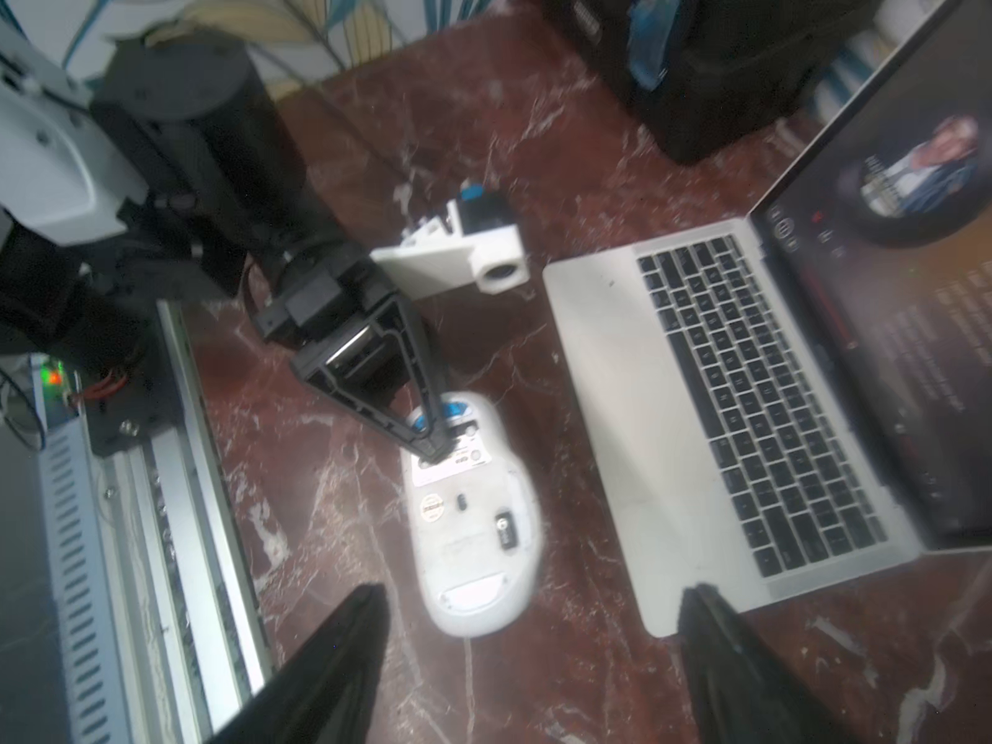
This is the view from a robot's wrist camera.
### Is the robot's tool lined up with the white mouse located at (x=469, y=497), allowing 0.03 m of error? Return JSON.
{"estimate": false}

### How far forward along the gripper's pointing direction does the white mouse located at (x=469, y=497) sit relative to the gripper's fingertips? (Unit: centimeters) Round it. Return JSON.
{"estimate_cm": 9}

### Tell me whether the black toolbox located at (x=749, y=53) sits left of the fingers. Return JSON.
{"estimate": false}

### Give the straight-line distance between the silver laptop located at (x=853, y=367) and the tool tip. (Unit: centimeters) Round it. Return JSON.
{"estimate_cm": 37}

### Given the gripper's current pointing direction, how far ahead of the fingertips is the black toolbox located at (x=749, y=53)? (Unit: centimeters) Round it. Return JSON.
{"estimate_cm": 37}

